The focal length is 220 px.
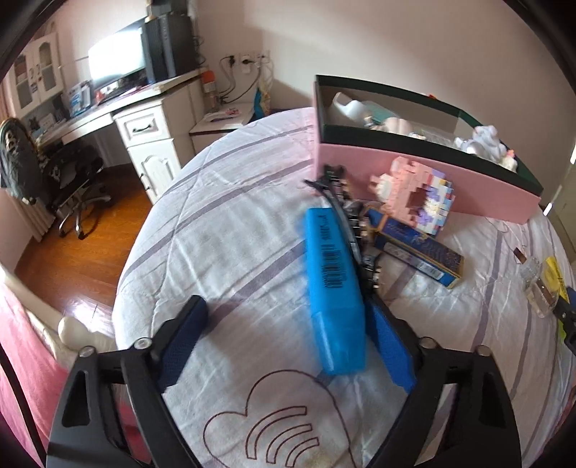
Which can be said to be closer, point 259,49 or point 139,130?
point 139,130

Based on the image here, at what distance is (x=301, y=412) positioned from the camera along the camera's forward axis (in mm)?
74

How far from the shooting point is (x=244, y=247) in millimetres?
133

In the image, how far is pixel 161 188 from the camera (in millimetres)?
1047

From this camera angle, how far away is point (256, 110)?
103.7 cm

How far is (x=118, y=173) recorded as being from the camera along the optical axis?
155.8 cm

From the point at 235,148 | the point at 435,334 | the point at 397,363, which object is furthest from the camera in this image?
the point at 235,148

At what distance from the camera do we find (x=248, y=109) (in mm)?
1038

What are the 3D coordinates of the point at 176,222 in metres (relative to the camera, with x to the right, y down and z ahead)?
(-0.077, -0.011, 0.148)

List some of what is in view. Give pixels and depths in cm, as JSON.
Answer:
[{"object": "blue highlighter", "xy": [332, 288], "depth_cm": 10.0}]

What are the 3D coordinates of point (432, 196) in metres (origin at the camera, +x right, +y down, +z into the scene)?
(0.099, -0.027, 0.122)

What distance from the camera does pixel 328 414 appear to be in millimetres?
73

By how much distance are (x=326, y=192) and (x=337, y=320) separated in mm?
80

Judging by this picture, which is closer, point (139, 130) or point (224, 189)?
point (224, 189)

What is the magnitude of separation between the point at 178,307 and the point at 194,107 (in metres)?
1.168

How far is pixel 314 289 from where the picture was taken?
104mm

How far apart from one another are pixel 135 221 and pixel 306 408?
1444mm

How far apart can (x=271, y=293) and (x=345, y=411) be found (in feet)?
0.233
